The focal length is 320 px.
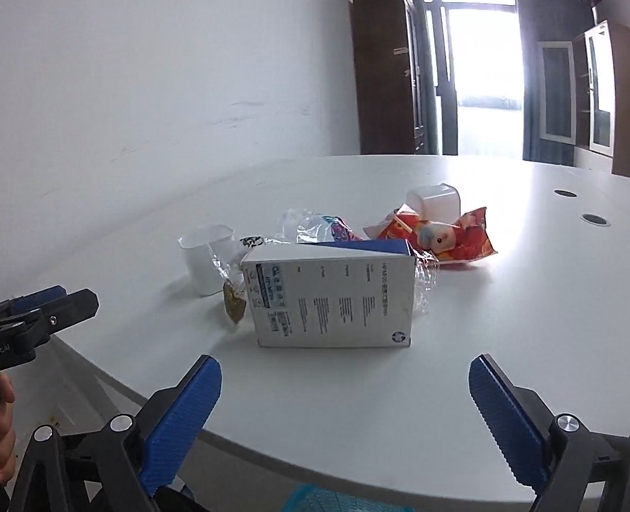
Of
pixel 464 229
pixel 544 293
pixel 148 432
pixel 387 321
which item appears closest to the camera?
pixel 148 432

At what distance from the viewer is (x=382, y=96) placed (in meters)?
2.210

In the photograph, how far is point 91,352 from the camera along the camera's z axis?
0.834ft

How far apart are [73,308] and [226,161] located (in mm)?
1080

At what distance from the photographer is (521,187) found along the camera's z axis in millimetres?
620

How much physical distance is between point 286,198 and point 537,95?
3.100 meters

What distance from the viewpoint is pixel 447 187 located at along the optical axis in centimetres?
40.5

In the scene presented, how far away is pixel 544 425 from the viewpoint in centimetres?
6.0

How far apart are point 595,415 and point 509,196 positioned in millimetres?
538

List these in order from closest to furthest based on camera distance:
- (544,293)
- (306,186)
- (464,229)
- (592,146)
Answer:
1. (544,293)
2. (464,229)
3. (306,186)
4. (592,146)

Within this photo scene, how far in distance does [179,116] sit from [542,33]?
10.746 ft

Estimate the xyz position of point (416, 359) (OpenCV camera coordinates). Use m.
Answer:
(0.071, 0.073, 0.209)

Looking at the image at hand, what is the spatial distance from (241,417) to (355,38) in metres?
2.650

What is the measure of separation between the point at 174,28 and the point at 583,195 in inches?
50.12

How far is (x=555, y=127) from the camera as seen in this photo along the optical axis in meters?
2.265

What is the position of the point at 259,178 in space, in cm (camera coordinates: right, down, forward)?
(-17.4, -24.1, 97.0)

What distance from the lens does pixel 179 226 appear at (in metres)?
0.612

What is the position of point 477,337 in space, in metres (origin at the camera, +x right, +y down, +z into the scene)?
(0.124, 0.062, 0.216)

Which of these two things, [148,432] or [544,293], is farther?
[544,293]

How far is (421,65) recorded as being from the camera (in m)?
2.549

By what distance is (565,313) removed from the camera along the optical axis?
21.6 centimetres

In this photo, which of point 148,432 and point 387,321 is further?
point 387,321

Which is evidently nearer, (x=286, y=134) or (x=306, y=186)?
(x=306, y=186)
